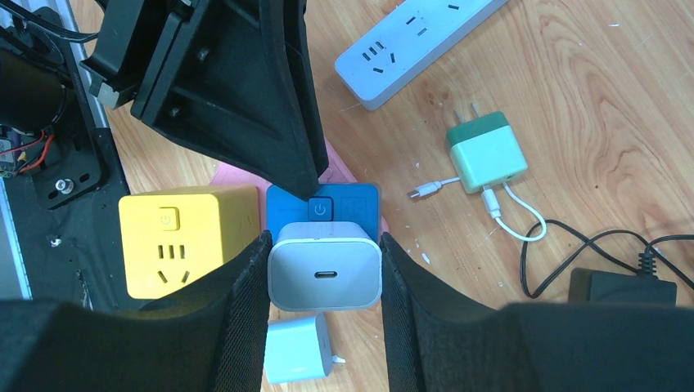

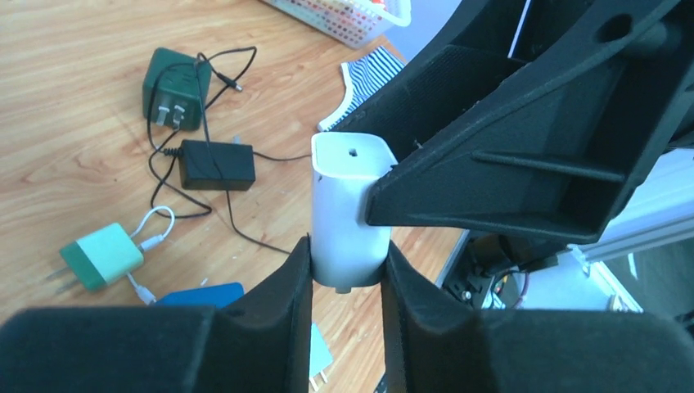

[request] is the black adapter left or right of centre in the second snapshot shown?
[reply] Left.
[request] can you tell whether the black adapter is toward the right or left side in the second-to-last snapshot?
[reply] Right.
